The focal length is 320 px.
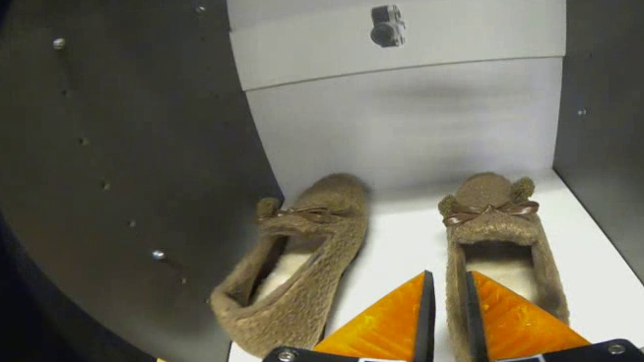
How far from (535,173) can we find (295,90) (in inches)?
12.00

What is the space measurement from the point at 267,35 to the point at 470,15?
21.0 cm

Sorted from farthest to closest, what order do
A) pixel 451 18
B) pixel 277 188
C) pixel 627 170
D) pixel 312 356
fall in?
pixel 277 188 > pixel 451 18 > pixel 627 170 > pixel 312 356

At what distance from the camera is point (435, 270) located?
0.26 meters

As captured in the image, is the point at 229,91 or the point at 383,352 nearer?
the point at 383,352

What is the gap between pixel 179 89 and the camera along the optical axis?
22.9cm

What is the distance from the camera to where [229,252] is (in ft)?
0.91

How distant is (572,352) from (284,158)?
35.3 cm

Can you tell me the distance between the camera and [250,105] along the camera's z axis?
0.35 meters

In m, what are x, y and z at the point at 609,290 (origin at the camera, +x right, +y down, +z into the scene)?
(0.211, 0.115, 0.168)

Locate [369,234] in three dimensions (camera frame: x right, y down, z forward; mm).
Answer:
(46, 63, 326)

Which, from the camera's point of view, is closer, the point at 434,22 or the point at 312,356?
the point at 312,356

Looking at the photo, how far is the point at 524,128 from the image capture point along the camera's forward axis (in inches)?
12.35

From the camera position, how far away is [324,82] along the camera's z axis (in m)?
0.32

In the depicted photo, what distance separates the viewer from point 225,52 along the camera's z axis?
0.948ft

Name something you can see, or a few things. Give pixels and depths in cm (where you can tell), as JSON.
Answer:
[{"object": "pale back panel", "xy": [407, 120], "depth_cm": 33.6}, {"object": "open shoe cabinet", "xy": [130, 101]}, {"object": "white shelf floor", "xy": [396, 248], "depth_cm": 30.0}]

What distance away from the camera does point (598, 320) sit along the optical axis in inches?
6.12

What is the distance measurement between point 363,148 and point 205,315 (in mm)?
262
